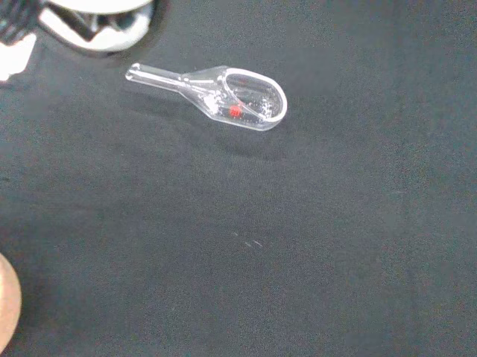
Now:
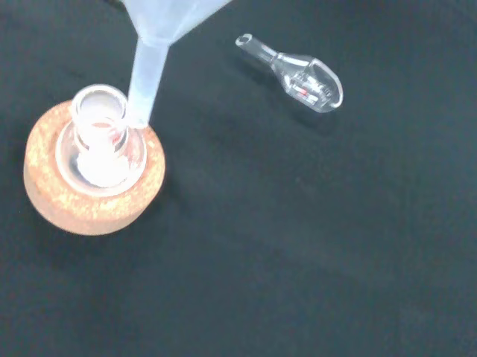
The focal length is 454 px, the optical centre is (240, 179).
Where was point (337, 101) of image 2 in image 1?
[281, 110]
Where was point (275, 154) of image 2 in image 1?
[200, 206]
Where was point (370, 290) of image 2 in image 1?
out of view
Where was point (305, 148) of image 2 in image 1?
[246, 185]
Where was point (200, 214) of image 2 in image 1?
[90, 322]
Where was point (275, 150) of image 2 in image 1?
[199, 201]
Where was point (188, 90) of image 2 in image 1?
[69, 155]
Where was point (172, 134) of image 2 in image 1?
[46, 221]
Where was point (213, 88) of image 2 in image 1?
[104, 142]
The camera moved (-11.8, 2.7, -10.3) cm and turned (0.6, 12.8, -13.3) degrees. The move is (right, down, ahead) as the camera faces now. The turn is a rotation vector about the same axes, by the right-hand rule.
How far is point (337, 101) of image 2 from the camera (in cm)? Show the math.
Match in image 1: (281, 110)
Lens distortion: small
Corrected for the turn = (281, 110) rotated by (-0.6, -12.8, 13.3) degrees = (194, 114)
Shift in x = 194 - 337 = -143 px
Pixels from centre = 194 - 240 = -46 px
Depth = (focal length × move right - pixels from centre × move ahead) / shift = (454 × (-11.8) - (-46) × (-10.3)) / (-143) = (-5357.2 - 473.8) / (-143) = -5831 / (-143) = 40.8 cm
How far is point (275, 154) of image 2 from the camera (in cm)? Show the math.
Match in image 1: (200, 206)
Lens distortion: small
Corrected for the turn = (200, 206) rotated by (-0.6, -12.8, 13.3) degrees = (89, 190)
Shift in x = 89 - 275 = -186 px
Pixels from centre = 89 - 240 = -151 px
Depth = (focal length × move right - pixels from centre × move ahead) / shift = (454 × (-11.8) - (-151) × (-10.3)) / (-186) = (-5357.2 - 1555.3) / (-186) = -6912.5 / (-186) = 37.2 cm
